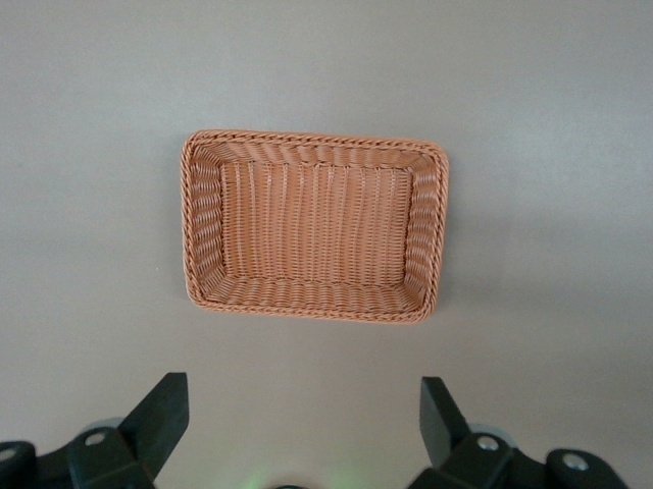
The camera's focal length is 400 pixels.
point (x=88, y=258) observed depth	60.9cm
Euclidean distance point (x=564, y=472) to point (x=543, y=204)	55.2cm
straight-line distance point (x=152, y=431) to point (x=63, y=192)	59.7cm
